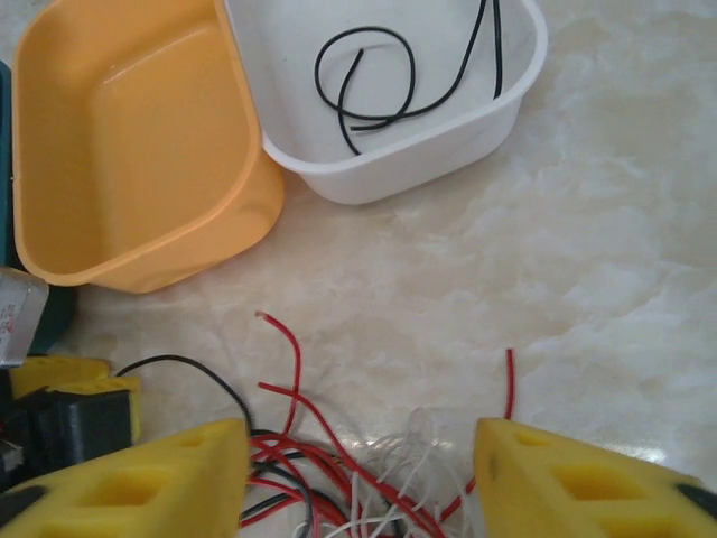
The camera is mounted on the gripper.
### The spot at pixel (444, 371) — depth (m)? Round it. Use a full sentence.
The depth of the spot at pixel (444, 371) is 0.24m.

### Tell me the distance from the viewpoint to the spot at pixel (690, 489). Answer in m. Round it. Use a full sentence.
The depth at the spot at pixel (690, 489) is 0.06m.

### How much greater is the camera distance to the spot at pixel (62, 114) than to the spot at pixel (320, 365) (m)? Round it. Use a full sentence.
The distance from the camera to the spot at pixel (62, 114) exceeds that to the spot at pixel (320, 365) by 0.08m.

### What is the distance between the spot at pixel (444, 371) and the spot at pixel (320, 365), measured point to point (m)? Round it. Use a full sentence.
Between the spot at pixel (444, 371) and the spot at pixel (320, 365), the distance is 0.07m.

